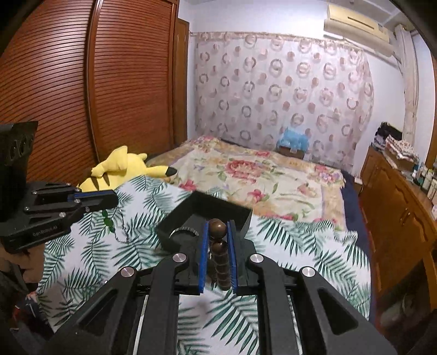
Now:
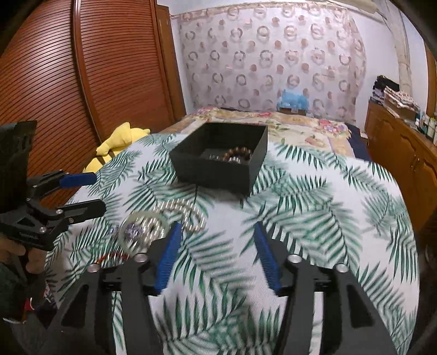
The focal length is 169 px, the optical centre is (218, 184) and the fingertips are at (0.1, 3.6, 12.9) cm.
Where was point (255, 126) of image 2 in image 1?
[241, 207]
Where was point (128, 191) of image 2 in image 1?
[116, 244]
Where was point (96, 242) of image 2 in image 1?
[87, 287]
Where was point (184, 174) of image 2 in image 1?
[167, 246]
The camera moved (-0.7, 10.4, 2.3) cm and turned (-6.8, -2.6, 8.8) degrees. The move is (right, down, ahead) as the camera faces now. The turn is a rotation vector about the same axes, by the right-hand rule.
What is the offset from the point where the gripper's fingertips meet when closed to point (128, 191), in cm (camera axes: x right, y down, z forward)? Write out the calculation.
Same point in image 1: (116, 244)
Lens distortion: too large to triangulate
Estimated depth ≈ 28.6 cm
Right of the camera ≈ -17.0 cm
Down from the camera ≈ 1.3 cm
Offset = (right, down, depth) - fingertips = (-17.0, 1.3, 28.6) - (0.1, 3.6, 12.9) = (-17.1, -2.3, 15.7) cm
Between the fingers? no
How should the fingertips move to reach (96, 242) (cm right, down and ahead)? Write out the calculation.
Same point in image 1: (87, 287)
Lens distortion: too large to triangulate
Estimated depth ≈ 20.1 cm
Right of the camera ≈ -18.9 cm
Down from the camera ≈ 9.1 cm
Offset = (right, down, depth) - fingertips = (-18.9, 9.1, 20.1) - (0.1, 3.6, 12.9) = (-19.0, 5.5, 7.2) cm
Between the fingers? no
